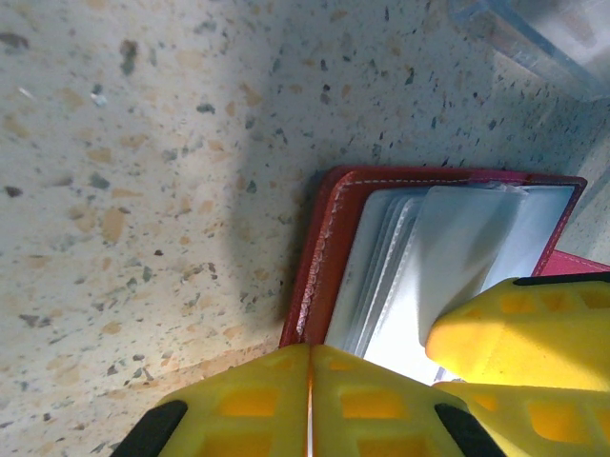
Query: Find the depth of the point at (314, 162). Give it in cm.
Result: About 7.7 centimeters from the camera.
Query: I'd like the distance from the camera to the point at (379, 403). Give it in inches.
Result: Looks like 2.7 inches.
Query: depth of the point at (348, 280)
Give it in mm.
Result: Around 88 millimeters.
